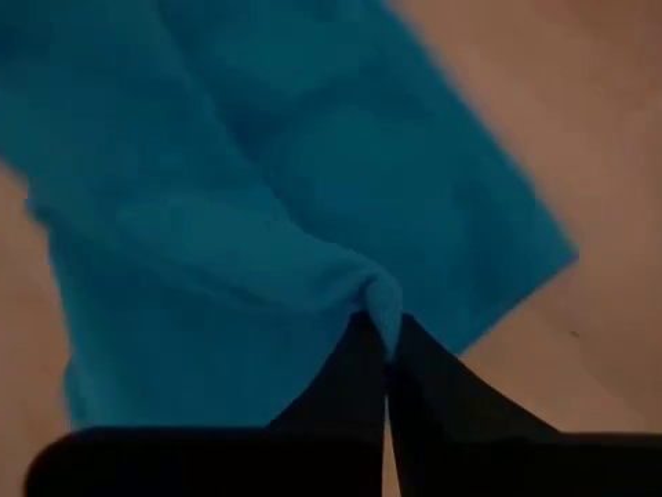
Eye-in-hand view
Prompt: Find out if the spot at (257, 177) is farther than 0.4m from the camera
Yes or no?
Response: no

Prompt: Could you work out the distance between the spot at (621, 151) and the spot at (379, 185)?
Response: 0.077m

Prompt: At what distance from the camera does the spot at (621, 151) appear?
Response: 0.138m

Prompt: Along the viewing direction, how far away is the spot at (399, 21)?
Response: 0.155m

